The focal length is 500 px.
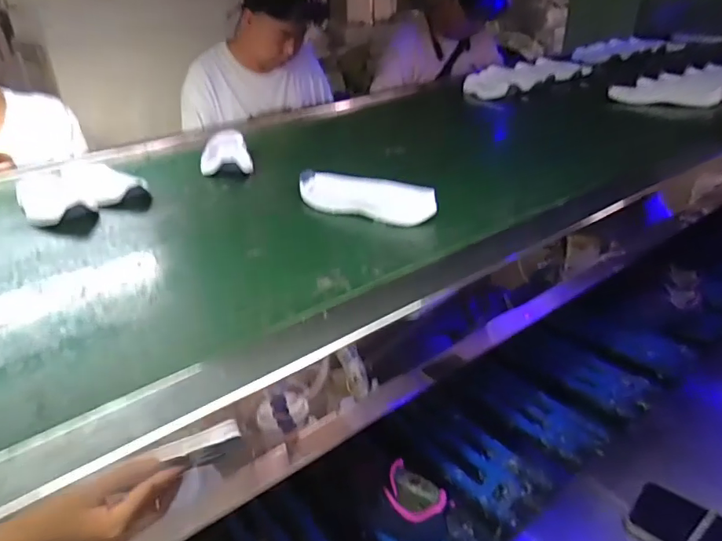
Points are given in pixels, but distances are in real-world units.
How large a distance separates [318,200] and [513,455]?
1.502ft

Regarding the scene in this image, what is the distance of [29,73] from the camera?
1825 mm

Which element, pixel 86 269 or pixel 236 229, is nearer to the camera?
pixel 86 269

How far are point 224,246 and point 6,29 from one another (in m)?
1.867

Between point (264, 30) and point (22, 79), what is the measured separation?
107.9 centimetres

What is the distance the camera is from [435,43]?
196.6cm

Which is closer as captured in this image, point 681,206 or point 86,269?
point 86,269

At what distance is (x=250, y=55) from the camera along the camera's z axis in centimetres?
150.4

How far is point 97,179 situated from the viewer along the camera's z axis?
0.660 m

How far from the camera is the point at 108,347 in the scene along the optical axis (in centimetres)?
35.8

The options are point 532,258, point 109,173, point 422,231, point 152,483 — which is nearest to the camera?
point 152,483

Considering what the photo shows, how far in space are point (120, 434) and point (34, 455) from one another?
0.044 meters

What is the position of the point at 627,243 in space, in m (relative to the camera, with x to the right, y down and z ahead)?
(0.515, -0.052, 1.037)

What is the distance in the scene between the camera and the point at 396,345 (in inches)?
31.99

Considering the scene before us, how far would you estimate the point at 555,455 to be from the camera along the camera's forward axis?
750mm

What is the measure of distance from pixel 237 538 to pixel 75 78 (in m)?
1.455

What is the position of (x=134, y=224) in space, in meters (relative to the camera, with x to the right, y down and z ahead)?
(-0.265, -0.054, 0.567)

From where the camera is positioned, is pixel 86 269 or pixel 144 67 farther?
pixel 144 67

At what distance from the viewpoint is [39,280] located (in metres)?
0.446

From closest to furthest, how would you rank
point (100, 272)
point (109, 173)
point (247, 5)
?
point (100, 272) < point (109, 173) < point (247, 5)

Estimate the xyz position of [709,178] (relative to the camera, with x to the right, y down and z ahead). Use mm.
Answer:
(919, -244, 1430)

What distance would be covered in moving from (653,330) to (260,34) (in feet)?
4.119

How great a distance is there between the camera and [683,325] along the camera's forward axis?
947 mm
